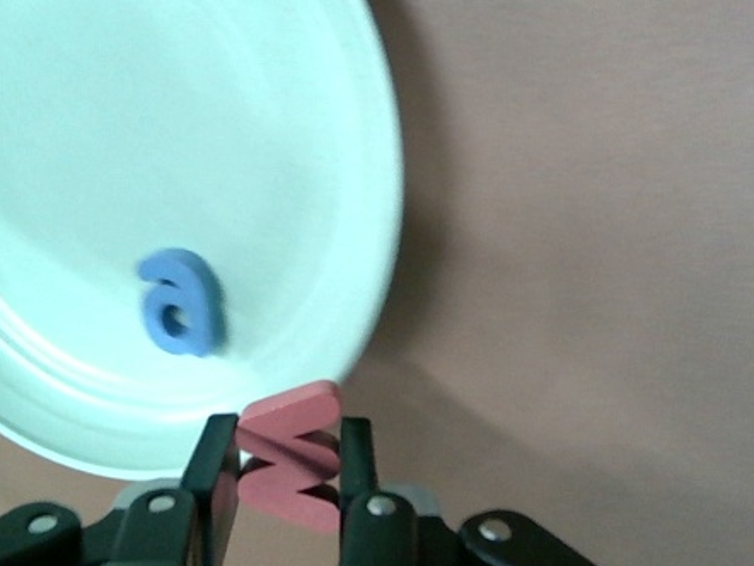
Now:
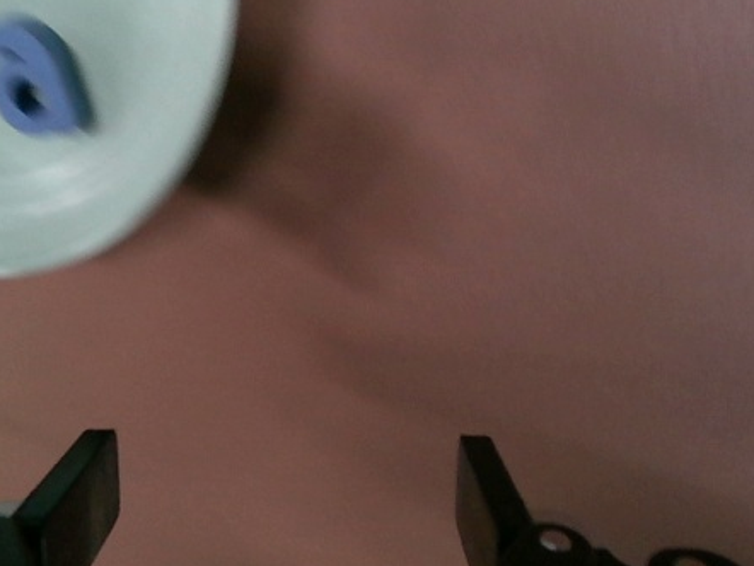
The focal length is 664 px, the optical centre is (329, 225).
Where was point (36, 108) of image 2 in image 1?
[180, 330]
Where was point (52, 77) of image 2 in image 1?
[198, 306]
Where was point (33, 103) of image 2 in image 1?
[177, 326]
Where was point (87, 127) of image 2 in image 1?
[220, 351]
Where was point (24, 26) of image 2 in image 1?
[186, 259]
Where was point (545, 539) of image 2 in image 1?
on the gripper
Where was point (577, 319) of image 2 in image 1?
out of view
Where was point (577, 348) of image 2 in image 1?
out of view
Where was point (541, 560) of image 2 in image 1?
on the gripper
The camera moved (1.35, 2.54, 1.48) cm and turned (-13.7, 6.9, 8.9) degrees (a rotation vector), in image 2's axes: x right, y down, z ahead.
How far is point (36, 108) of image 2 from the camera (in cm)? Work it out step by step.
In image 1: (180, 330)
Lens distortion: small
Corrected for the turn = (180, 330) rotated by (13.7, -6.9, -8.9) degrees = (102, 200)
Parallax in y = 200 − 108 = 92 px
Pixels from centre = 200 − 225 = -25 px
Depth = (focal length × move down − pixels from centre × move ahead) ÷ parallax = (664 × 2.54 − (-25) × 1.48) ÷ 92 = (1686.56 − (-37)) ÷ 92 = 1723.56 ÷ 92 = 18.7 cm
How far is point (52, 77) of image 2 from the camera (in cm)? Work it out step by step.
In image 1: (198, 306)
Lens distortion: small
Corrected for the turn = (198, 306) rotated by (13.7, -6.9, -8.9) degrees = (115, 173)
Parallax in y = 173 − 77 = 96 px
Pixels from centre = 173 − 225 = -52 px
Depth = (focal length × move down − pixels from centre × move ahead) ÷ parallax = (664 × 2.54 − (-52) × 1.48) ÷ 96 = (1686.56 − (-76.96)) ÷ 96 = 1763.52 ÷ 96 = 18.4 cm
